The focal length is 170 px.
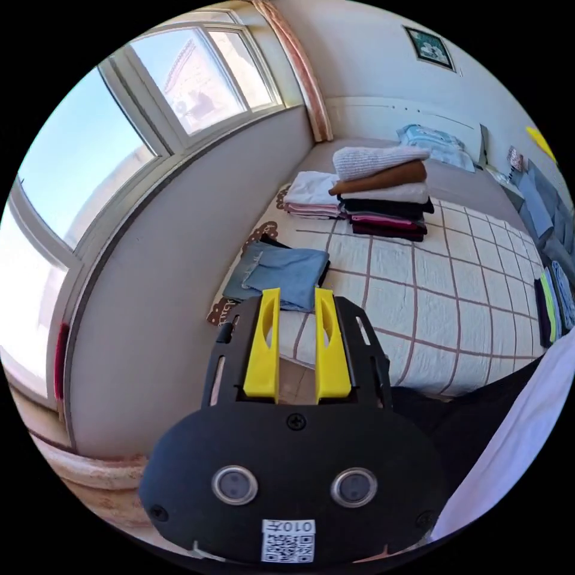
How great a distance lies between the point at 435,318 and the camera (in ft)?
1.598

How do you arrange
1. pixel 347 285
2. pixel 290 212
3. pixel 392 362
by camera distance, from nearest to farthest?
pixel 392 362
pixel 347 285
pixel 290 212

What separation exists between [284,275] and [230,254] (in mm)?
474

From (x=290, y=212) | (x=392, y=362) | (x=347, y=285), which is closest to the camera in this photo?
(x=392, y=362)

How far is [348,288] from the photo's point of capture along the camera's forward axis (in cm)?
66.4

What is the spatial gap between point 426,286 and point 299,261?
1.816ft

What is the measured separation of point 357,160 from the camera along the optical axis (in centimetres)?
50.0

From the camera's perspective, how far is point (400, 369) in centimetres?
47.3

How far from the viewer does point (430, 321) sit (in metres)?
0.491

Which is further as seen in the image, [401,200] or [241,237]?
[241,237]

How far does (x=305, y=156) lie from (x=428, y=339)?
2006mm

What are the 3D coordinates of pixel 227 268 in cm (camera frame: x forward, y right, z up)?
(99.0, -38.1, 15.7)

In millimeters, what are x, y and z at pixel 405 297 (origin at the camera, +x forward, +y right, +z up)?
(566, 457, -15)

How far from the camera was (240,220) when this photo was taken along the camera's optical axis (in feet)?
3.345

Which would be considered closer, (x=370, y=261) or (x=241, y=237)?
(x=370, y=261)

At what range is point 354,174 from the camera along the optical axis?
543mm

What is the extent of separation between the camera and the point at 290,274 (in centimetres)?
70.9

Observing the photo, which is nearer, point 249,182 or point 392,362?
point 392,362

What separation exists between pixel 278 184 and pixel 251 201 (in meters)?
0.373

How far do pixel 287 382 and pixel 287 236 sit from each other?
3.419ft

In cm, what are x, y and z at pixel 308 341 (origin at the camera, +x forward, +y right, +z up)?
(61.6, 7.2, -17.8)

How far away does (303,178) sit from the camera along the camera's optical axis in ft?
2.931

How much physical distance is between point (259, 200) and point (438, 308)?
49.24 inches
